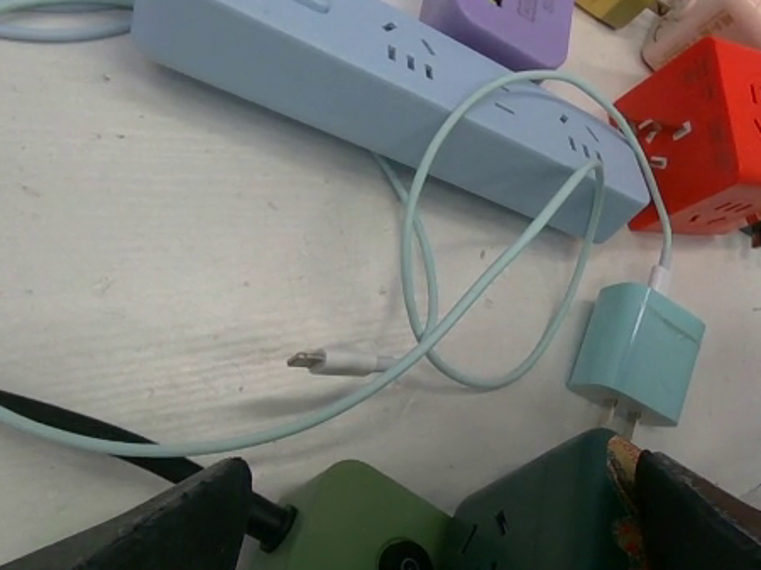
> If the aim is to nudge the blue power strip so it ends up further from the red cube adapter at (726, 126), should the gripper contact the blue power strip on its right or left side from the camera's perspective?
Right
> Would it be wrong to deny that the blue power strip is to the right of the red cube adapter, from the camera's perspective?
No
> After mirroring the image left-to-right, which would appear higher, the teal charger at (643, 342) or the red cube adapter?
The red cube adapter
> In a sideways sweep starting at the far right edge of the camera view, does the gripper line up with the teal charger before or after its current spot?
Before
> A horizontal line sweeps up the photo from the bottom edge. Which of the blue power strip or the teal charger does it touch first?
The teal charger
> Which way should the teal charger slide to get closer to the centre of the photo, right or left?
Left
